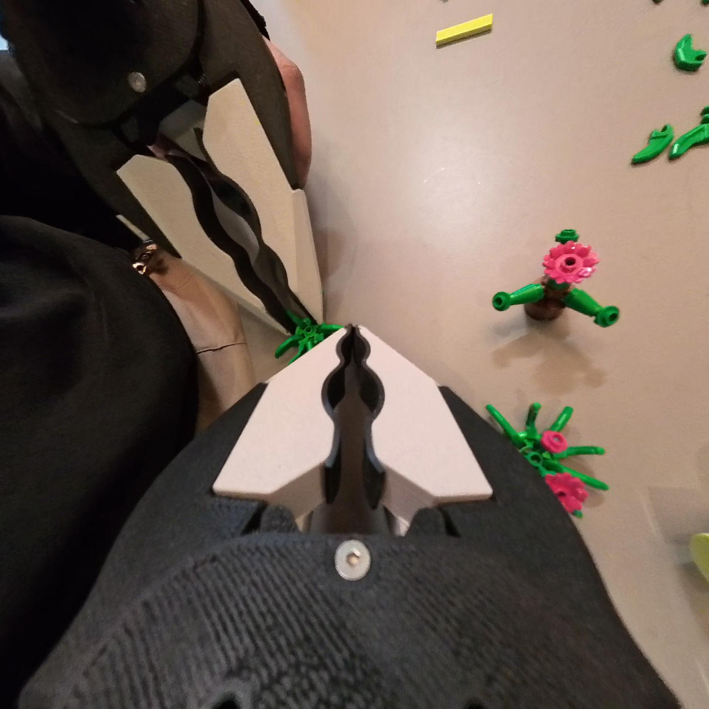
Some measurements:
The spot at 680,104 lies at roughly 0.132 m from the camera.
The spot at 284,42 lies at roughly 0.246 m from the camera.
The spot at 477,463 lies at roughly 0.070 m from the camera.
